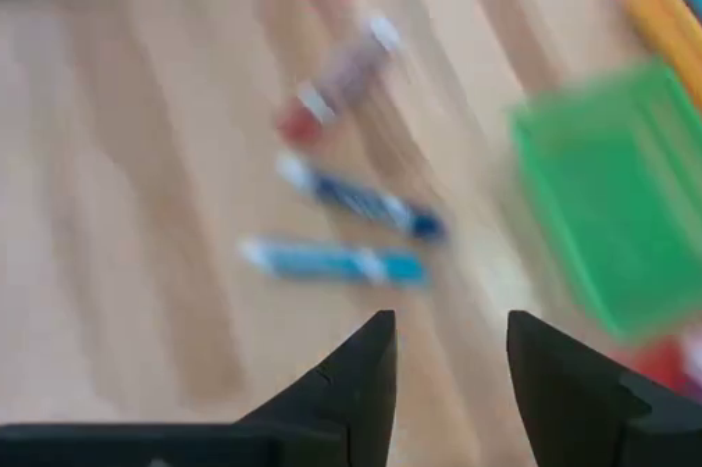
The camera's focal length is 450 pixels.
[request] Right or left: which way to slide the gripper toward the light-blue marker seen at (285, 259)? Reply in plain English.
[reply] To grasp the light-blue marker seen at (285, 259), the jaws have to slide left.
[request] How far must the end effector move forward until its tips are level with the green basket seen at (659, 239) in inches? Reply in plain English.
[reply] In the pointing direction, the distance still to close between the jaws and the green basket seen at (659, 239) is 7.6 inches.
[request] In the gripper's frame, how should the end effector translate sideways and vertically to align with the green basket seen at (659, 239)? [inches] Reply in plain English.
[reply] To center the green basket seen at (659, 239) on the tool axis, the gripper moves 6.3 inches right and 1.8 inches down.
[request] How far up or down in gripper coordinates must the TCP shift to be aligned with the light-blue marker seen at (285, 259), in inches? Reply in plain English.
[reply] For the arm to point straight at the light-blue marker seen at (285, 259), its up/down shift in the gripper's frame is 2.3 inches down.
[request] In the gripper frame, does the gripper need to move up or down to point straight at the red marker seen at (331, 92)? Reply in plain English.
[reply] In gripper coordinates, pointing straight at the red marker seen at (331, 92) requires the gripper to move up.
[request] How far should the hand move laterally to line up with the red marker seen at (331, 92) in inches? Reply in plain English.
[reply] I need to move sideways to line up with the red marker seen at (331, 92), and the move is 2.7 inches left.
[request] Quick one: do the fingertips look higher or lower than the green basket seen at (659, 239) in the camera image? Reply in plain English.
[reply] In the camera image, the fingertips appear lower than the green basket seen at (659, 239).
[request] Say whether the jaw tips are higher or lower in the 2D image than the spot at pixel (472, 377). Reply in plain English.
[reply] The jaw tips are higher in the 2D image.
